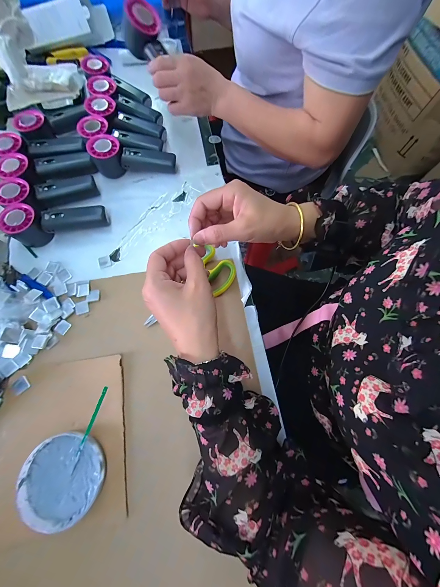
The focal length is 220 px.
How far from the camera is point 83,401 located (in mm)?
324

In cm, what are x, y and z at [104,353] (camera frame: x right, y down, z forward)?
(-17.6, 9.2, 34.3)

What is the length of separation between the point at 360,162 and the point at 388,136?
0.215m

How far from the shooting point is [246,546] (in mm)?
198

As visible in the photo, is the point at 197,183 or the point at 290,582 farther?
the point at 197,183

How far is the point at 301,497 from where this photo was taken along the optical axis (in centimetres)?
22.8

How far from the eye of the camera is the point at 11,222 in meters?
0.364

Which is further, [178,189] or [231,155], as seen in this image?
[231,155]

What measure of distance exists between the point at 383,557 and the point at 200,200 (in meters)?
0.352

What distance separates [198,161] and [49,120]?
30.1 cm

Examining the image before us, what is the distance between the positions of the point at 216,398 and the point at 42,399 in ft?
0.935

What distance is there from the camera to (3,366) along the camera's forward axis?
0.339 m

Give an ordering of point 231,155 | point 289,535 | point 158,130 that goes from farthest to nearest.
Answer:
point 231,155 → point 158,130 → point 289,535

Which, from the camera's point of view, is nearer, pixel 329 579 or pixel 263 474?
pixel 329 579

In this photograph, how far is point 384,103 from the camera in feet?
4.170

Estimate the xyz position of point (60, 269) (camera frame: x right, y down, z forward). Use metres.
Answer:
(-0.279, -0.041, 0.392)

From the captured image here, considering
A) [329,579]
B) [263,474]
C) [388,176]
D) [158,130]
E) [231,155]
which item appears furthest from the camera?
[388,176]

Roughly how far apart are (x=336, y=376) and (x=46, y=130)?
659 millimetres

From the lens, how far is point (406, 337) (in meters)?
0.205

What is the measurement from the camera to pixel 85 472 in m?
0.298

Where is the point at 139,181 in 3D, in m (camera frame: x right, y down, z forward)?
(-0.163, -0.227, 0.456)

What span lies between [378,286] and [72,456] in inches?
17.12

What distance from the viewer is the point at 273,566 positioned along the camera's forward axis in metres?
0.197
